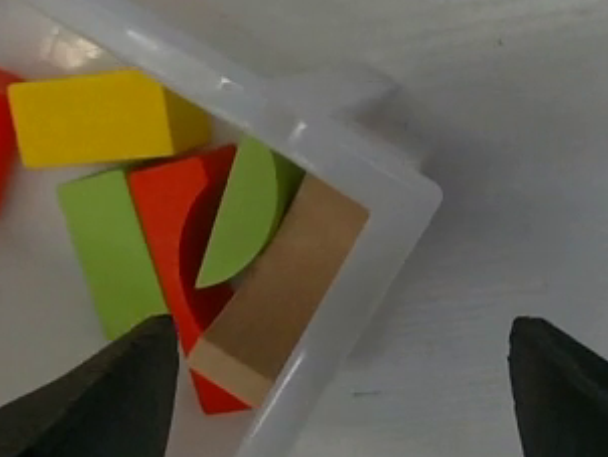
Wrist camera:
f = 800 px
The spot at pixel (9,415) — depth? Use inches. roughly 3.9 inches
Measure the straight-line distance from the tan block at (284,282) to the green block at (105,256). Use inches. roughly 2.2 inches
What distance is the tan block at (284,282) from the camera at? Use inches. roughly 8.4 inches
